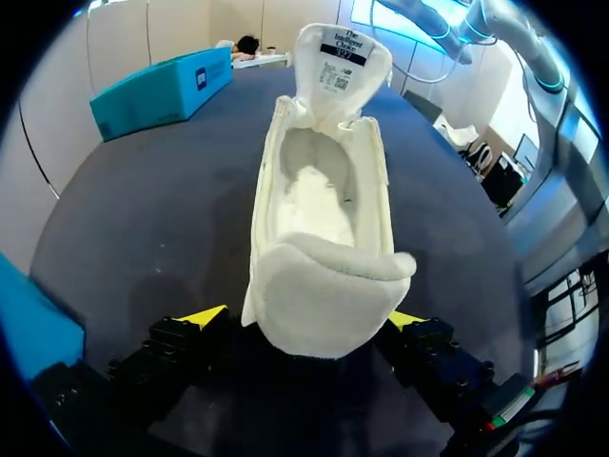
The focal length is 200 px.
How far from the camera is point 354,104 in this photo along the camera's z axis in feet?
0.439

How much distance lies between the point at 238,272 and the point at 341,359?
11.1 centimetres

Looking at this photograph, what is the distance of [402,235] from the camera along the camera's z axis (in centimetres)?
20.4

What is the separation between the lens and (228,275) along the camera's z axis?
162mm

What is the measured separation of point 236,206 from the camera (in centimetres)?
20.5

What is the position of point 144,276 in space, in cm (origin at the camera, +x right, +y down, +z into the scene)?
(-15.4, 4.2, 14.8)

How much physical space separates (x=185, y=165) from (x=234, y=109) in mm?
206

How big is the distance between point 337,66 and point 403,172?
0.206 m

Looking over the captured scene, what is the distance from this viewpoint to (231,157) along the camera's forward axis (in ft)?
0.825

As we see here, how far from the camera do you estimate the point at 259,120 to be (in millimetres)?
321

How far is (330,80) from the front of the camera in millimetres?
128

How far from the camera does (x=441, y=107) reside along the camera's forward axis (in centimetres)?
148.0

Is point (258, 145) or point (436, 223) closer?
point (436, 223)

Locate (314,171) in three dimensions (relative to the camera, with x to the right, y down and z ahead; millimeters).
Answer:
(13, -67, 211)

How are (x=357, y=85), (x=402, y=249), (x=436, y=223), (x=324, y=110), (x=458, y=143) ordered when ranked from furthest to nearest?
1. (x=458, y=143)
2. (x=436, y=223)
3. (x=402, y=249)
4. (x=324, y=110)
5. (x=357, y=85)

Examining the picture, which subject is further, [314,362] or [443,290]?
[443,290]

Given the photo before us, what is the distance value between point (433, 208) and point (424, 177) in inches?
2.83

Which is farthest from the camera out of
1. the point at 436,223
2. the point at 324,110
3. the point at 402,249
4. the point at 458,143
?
the point at 458,143

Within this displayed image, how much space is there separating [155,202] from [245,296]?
16.9 centimetres

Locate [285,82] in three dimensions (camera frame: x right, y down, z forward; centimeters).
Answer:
(-5.2, -47.3, 50.1)

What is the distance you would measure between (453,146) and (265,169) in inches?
73.88

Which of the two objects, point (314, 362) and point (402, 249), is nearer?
point (314, 362)

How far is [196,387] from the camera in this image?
0.105m
